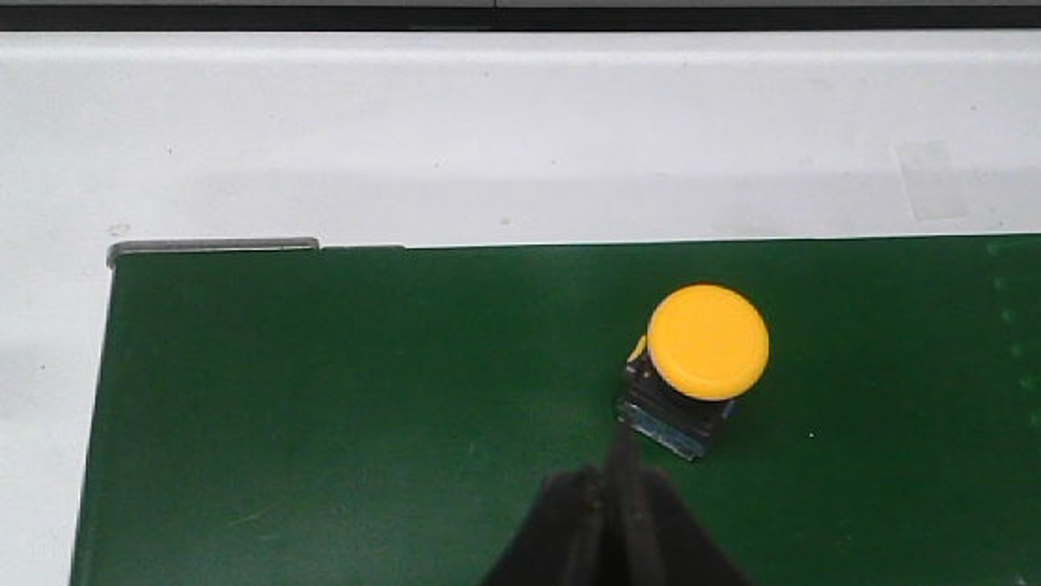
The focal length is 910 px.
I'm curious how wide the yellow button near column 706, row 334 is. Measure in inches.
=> Somewhere near 1.5in.
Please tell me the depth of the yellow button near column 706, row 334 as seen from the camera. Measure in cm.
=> Looks like 29.7cm.
